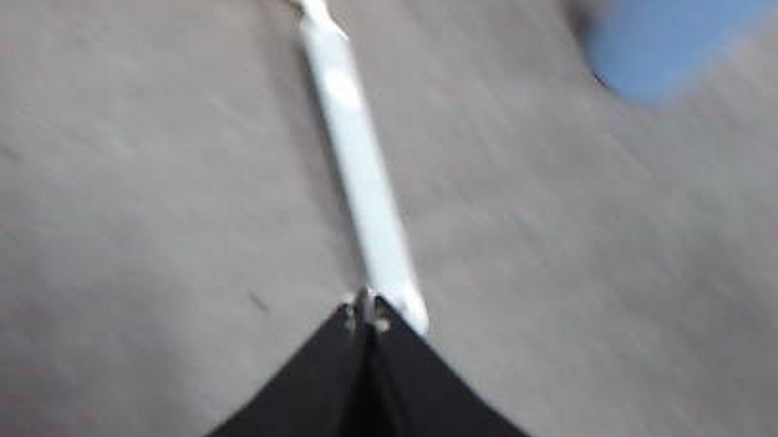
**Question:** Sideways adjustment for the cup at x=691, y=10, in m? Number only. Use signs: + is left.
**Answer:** -0.162

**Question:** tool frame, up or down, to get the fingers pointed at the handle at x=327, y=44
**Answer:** down

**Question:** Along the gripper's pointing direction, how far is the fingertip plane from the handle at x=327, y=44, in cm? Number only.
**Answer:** 31.0

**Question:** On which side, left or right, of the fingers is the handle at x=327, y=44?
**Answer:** left

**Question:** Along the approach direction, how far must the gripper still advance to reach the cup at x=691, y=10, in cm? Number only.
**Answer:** 32.6

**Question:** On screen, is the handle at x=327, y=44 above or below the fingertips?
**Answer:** above

